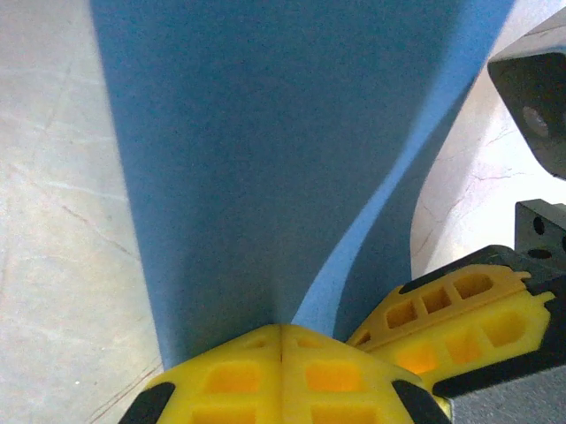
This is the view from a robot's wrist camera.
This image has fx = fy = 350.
### what depth is pixel (511, 405) at
In millimetres, please. No need to be exact.
77 millimeters

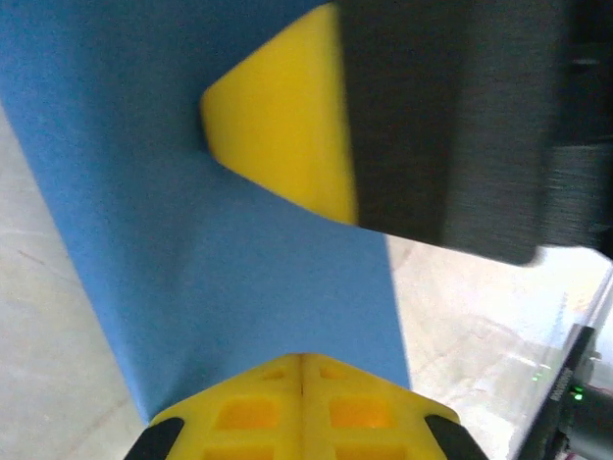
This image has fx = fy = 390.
### what depth is pixel (100, 25) at
In millimetres, please. No need to be exact.
69 millimeters

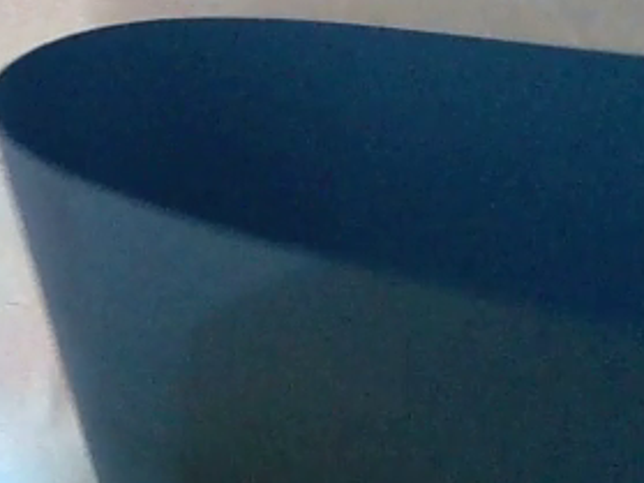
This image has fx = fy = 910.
### what depth is pixel (435, 338) at
In millimetres, please. No need to be exact.
67 millimeters

